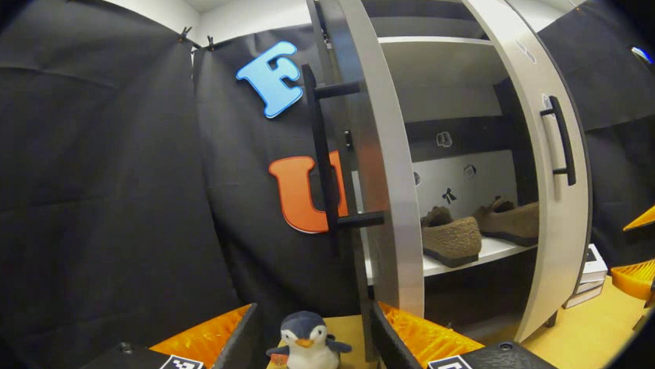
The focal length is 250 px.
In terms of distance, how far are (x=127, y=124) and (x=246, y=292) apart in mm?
822

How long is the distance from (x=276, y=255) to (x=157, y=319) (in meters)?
0.523

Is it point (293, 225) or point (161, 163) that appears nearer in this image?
point (161, 163)

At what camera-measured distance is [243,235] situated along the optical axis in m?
0.873

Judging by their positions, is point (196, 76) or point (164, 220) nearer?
point (164, 220)

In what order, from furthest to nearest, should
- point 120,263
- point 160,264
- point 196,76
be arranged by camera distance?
point 196,76
point 160,264
point 120,263

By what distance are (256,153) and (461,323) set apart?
875 mm

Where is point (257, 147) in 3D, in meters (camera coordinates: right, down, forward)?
(-0.257, -0.159, 0.888)

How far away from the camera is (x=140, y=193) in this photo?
1.732 ft

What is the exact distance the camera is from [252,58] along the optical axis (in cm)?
86.3

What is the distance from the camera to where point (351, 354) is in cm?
54.6

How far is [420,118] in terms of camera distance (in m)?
0.636

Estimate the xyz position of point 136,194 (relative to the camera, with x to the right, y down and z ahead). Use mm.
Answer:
(-500, 22, 514)

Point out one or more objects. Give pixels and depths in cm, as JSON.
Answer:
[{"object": "toy penguin", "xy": [307, 349], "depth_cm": 43.8}, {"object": "shelf", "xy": [503, 250], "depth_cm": 34.8}, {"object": "cabinet", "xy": [435, 69], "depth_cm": 49.7}]

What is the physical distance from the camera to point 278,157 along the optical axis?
89.4 cm

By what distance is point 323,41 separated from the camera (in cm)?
38.0

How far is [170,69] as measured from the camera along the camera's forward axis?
0.661 meters

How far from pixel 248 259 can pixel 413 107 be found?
0.830m
